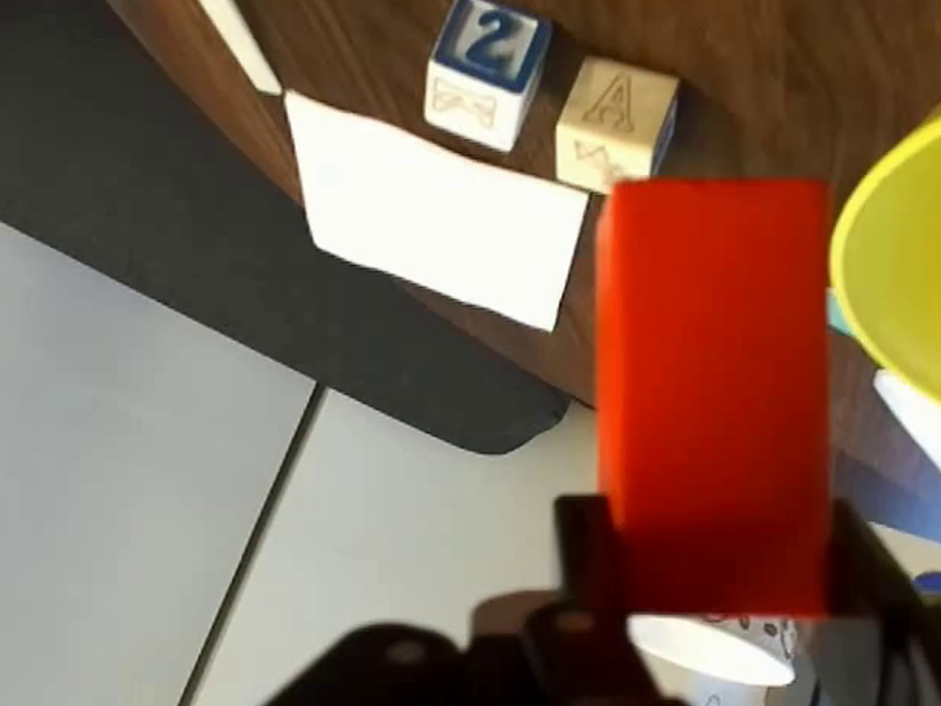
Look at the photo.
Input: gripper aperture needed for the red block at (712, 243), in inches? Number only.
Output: 1.2
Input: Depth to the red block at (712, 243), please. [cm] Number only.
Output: 15.7
